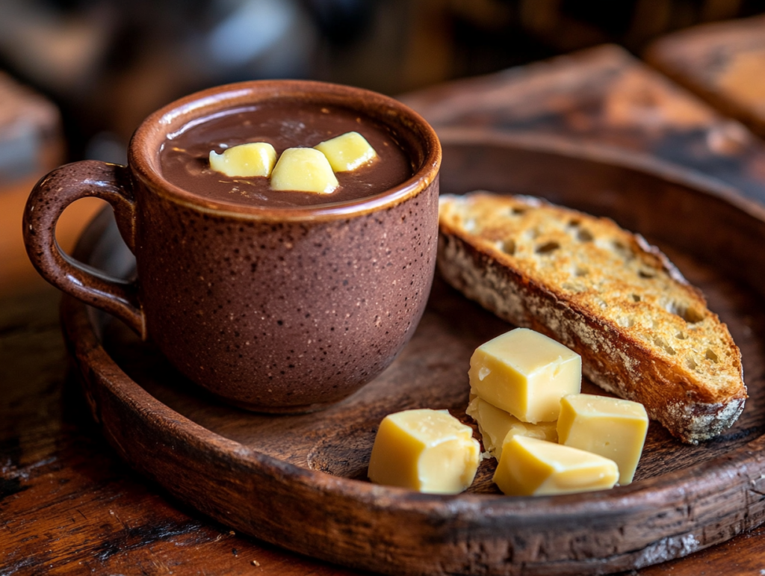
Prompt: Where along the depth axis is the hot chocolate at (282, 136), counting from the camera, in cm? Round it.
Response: 34cm.

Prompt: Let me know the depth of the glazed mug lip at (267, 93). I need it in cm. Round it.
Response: 36cm.

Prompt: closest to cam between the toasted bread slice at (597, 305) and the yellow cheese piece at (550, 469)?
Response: The yellow cheese piece.

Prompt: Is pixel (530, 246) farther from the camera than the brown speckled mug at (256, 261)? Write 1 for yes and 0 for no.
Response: 1

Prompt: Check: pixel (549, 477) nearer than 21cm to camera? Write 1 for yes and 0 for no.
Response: 0

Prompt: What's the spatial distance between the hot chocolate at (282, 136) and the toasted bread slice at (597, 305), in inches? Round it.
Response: 5in.

